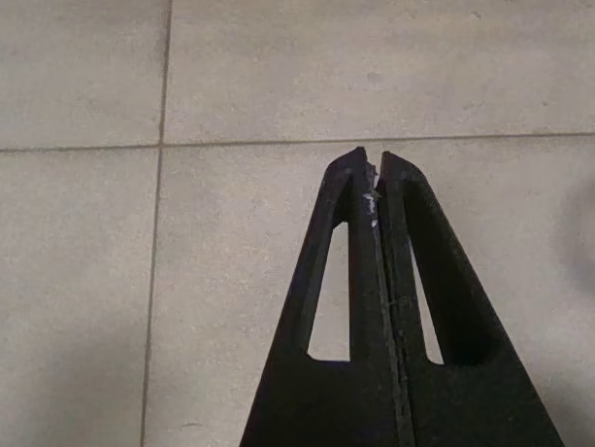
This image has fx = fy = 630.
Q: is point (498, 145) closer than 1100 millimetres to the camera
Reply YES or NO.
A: YES.
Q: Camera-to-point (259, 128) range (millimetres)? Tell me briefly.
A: I'd estimate 760 millimetres.
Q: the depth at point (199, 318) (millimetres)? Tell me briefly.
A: Approximately 706 millimetres.
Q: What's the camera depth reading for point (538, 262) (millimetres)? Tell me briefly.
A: About 701 millimetres.
